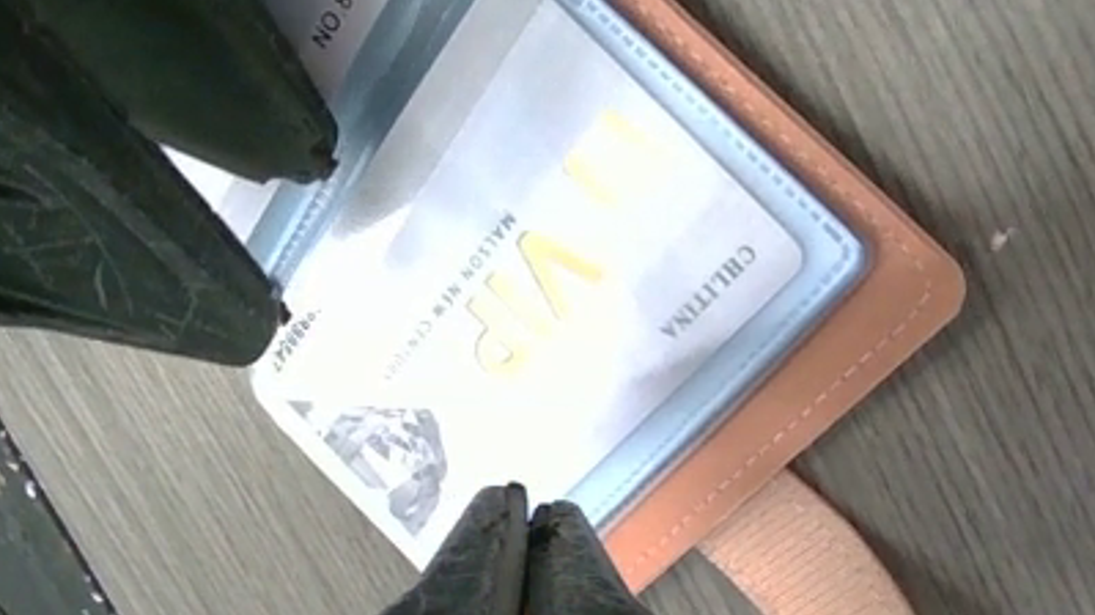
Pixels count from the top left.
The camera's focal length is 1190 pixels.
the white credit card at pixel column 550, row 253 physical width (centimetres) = 5
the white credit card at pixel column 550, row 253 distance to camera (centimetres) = 16
